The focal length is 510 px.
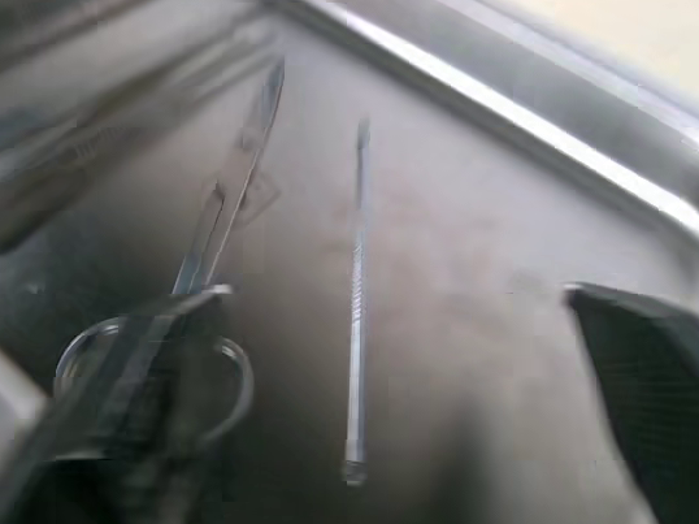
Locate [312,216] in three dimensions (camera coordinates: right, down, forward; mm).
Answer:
(-11, -13, 150)

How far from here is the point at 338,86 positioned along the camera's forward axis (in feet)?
0.598

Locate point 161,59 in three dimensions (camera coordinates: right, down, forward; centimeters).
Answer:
(-6.7, -7.2, 18.0)

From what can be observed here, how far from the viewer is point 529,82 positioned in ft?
0.627

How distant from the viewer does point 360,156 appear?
0.165 m

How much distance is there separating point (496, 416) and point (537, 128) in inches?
3.88

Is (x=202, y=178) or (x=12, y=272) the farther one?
(x=202, y=178)

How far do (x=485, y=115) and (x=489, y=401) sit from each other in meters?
0.097

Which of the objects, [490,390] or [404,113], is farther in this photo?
[404,113]

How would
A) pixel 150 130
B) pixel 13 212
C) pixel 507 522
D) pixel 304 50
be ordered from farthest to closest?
pixel 304 50 > pixel 150 130 > pixel 13 212 > pixel 507 522

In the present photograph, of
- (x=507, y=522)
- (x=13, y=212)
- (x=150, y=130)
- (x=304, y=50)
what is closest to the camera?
(x=507, y=522)

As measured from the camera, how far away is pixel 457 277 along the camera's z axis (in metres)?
0.145

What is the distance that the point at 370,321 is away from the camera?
0.433ft

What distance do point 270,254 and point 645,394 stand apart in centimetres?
9.5

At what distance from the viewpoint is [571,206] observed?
16.1cm

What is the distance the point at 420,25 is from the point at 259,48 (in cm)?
6.0

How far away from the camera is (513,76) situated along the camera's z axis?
0.567 feet

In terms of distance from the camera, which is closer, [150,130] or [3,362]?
[3,362]

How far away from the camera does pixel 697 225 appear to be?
153 mm

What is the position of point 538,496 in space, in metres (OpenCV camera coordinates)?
(0.042, 0.052, 0.111)

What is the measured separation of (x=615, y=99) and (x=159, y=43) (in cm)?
16.2

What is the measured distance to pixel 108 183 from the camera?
14.8 cm

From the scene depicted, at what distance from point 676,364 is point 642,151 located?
12.2cm
